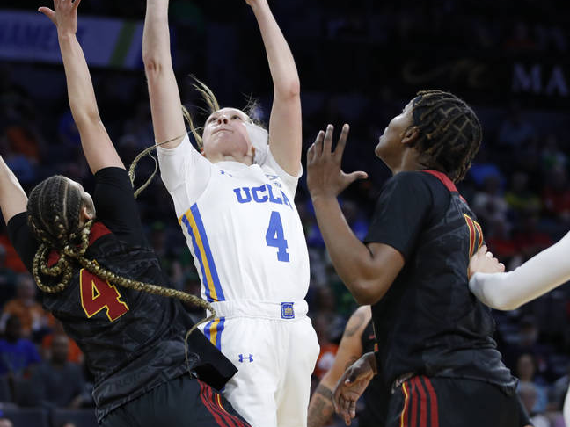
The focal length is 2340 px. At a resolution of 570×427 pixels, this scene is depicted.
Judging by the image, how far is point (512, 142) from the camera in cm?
3630

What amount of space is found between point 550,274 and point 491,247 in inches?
867

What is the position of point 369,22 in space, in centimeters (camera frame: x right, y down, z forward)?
(129, -291, 3556)

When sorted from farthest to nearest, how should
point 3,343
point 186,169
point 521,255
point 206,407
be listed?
point 521,255
point 3,343
point 186,169
point 206,407

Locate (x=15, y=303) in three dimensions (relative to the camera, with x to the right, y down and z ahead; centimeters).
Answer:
(-264, 88, 2298)

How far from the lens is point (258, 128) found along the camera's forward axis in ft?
35.4

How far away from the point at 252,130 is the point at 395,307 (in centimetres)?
317

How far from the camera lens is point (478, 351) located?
7.63 metres

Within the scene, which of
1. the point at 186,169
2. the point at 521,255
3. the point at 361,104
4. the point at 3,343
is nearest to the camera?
the point at 186,169

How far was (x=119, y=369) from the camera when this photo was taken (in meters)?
8.37

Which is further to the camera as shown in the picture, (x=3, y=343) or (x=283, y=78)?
(x=3, y=343)

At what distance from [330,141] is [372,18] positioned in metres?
28.4

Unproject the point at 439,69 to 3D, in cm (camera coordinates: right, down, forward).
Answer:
(230, -214, 3488)

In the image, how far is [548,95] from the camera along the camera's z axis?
3620cm

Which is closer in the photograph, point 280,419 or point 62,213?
point 62,213

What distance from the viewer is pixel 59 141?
100 feet

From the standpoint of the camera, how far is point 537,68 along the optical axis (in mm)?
36039

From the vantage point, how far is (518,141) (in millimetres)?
36364

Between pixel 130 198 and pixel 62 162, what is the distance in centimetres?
2057

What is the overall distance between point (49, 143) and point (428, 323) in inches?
922

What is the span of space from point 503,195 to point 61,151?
7195 millimetres

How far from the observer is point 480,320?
7.72 meters

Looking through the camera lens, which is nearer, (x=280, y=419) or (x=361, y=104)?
(x=280, y=419)
